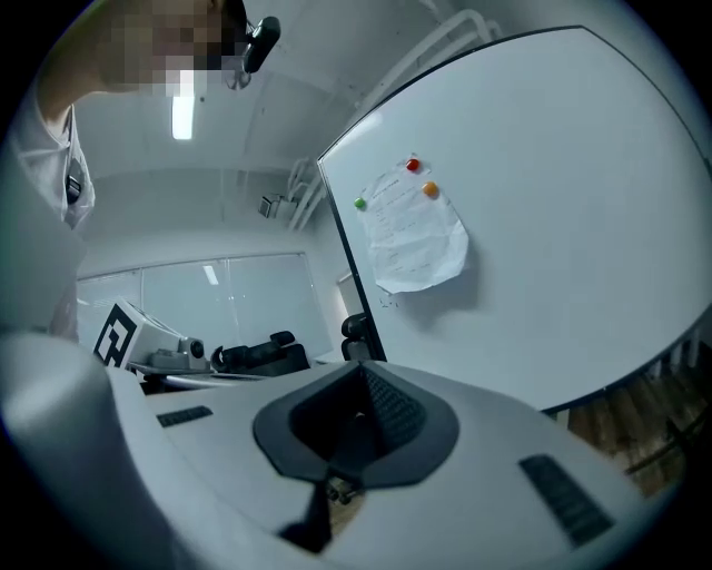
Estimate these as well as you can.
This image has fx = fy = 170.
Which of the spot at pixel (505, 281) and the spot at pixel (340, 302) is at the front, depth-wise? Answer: The spot at pixel (505, 281)
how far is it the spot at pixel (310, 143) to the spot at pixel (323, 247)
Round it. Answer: Approximately 1.5m
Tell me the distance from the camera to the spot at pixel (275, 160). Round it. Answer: Approximately 1.9m
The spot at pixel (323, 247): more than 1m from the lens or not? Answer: Yes
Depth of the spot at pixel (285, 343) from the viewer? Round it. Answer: Approximately 2.0m
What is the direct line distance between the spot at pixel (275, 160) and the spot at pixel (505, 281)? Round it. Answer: Approximately 2.8m
